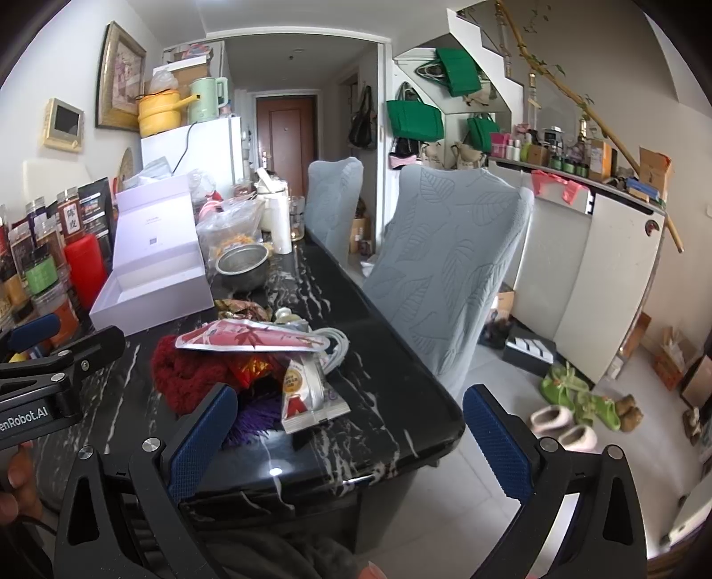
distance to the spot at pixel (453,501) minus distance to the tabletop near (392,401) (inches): 18
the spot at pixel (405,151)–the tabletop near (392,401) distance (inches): 82
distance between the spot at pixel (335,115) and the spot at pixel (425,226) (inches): 127
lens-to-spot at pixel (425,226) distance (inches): 25
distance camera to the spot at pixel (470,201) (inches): 21
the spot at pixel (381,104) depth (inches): 67
